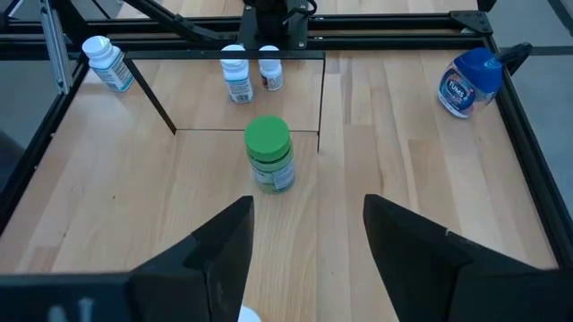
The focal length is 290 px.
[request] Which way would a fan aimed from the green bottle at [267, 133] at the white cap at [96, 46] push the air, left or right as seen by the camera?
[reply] left
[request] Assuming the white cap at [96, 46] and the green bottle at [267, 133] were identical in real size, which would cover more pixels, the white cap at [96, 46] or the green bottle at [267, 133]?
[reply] the green bottle
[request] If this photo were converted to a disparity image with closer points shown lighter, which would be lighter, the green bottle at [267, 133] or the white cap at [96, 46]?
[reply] the green bottle
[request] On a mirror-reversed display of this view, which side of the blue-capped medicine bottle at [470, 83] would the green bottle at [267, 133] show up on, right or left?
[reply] right
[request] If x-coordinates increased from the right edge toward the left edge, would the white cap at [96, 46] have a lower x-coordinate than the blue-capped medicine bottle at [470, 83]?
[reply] no
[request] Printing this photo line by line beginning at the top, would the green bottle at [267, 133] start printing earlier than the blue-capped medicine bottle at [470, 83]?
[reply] no
